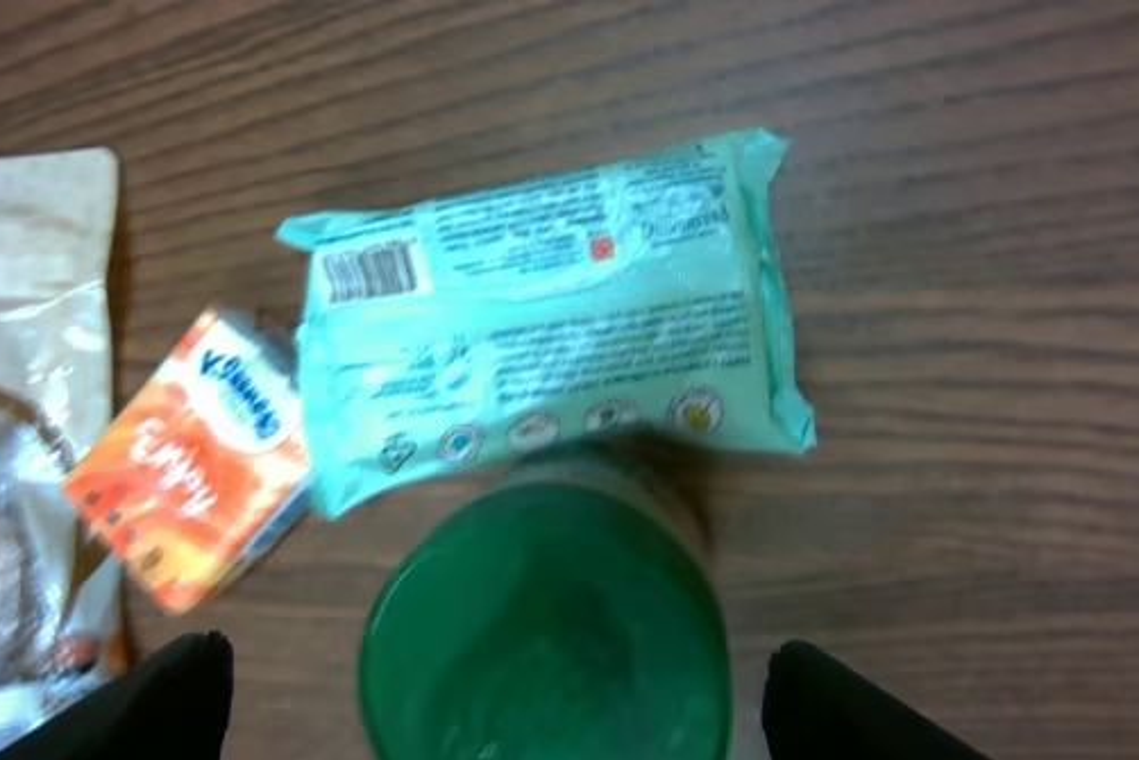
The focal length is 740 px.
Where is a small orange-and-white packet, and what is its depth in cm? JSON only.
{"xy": [187, 486], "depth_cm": 20.4}
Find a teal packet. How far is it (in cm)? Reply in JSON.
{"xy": [545, 309], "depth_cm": 17.9}
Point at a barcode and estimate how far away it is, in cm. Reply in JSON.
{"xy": [368, 271], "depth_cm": 18.6}
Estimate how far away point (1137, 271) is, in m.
0.172
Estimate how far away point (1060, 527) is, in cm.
17.9
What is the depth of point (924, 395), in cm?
18.4
